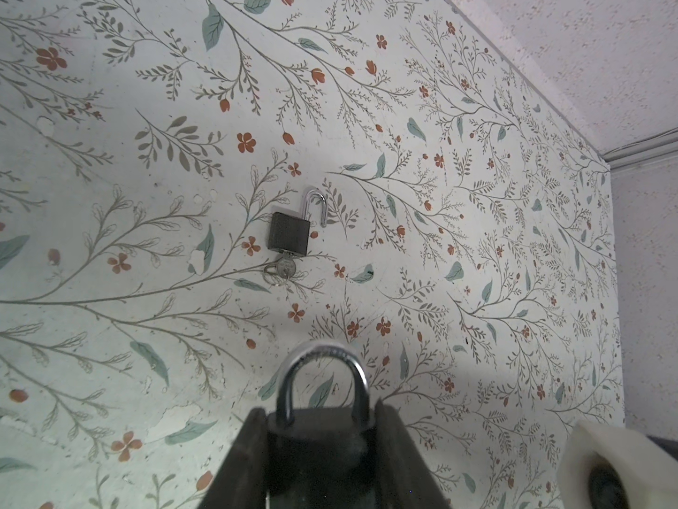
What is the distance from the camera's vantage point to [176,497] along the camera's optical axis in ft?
0.652

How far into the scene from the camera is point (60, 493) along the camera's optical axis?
6.65 inches

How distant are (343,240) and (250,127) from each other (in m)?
0.121

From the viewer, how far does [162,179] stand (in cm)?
21.4

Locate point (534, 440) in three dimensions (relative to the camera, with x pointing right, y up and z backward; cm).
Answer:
(24.4, -21.8, -41.4)

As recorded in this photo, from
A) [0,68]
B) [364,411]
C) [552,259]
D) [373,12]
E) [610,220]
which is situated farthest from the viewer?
[610,220]

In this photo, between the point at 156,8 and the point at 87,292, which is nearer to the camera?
the point at 87,292

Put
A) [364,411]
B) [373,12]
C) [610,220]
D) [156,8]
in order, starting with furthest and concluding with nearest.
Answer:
[610,220], [373,12], [156,8], [364,411]

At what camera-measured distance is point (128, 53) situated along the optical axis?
211 millimetres

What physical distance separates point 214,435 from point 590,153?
2.559 feet

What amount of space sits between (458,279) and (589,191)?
1.410ft

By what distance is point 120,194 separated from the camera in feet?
0.655

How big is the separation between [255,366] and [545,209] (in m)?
0.496

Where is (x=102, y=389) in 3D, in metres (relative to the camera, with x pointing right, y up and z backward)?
(-0.142, -0.076, -0.184)

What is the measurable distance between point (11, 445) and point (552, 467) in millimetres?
547

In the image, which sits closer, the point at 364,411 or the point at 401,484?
the point at 401,484

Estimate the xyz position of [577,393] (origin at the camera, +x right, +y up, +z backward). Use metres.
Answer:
(0.350, -0.191, -0.487)

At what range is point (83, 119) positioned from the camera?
0.193 m

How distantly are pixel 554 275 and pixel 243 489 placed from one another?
1.814ft

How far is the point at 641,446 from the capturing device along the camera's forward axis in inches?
4.03

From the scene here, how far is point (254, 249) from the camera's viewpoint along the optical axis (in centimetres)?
24.5

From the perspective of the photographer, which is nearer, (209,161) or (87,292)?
(87,292)

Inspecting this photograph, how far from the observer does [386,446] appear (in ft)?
0.254
